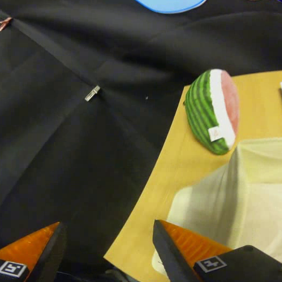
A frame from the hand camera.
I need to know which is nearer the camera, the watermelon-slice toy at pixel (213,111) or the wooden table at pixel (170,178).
The watermelon-slice toy, I think.

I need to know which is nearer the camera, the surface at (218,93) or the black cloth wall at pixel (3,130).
The surface at (218,93), I think.

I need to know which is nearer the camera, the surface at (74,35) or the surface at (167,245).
The surface at (167,245), I think.

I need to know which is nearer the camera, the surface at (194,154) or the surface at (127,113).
The surface at (194,154), I think.

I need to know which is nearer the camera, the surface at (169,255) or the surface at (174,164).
The surface at (169,255), I think.

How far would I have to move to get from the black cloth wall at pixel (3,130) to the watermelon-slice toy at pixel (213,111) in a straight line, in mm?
That's roughly 796 millimeters.

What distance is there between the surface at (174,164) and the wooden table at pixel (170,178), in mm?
I'd say 56 millimeters.

